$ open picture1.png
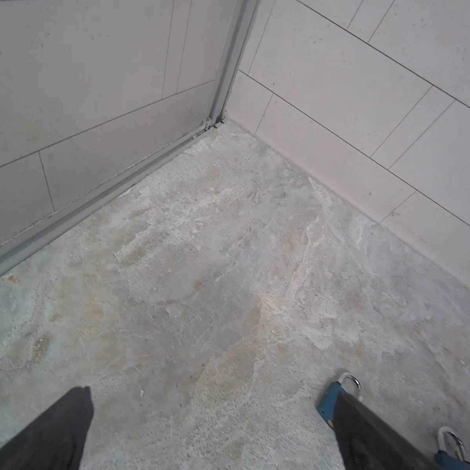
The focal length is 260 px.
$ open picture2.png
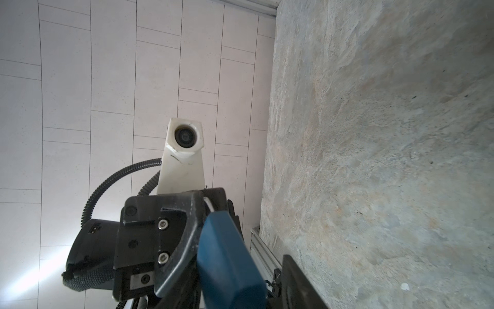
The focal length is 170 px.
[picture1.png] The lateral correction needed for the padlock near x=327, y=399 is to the right.
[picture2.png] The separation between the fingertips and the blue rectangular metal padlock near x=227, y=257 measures 1.6 inches.
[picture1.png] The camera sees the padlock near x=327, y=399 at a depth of 10.7 inches.
